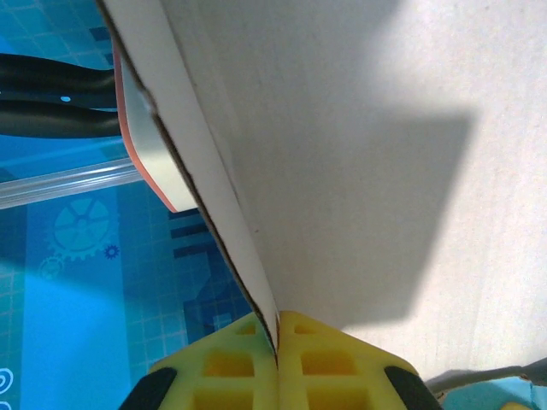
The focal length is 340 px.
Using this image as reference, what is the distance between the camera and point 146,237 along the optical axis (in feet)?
2.272

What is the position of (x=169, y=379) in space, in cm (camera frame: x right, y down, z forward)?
(-1.9, 3.1, 6.0)

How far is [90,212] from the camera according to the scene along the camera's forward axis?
2.337 feet

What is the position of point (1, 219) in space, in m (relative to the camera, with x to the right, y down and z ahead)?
(-0.582, 0.023, 0.704)

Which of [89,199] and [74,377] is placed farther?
[89,199]

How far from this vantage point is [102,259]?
674mm

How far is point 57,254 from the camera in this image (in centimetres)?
67.7

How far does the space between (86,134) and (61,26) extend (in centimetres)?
29.5

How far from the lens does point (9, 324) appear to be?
62.5 cm

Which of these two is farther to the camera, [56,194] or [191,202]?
[56,194]

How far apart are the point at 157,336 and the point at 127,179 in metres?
0.339

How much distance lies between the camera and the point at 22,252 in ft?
2.224

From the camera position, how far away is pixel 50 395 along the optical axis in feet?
1.910

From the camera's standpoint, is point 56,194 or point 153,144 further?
point 56,194

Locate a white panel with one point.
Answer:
[359,127]

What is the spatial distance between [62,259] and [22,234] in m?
0.110

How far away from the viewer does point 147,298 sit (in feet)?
2.118

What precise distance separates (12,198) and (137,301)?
0.355 metres
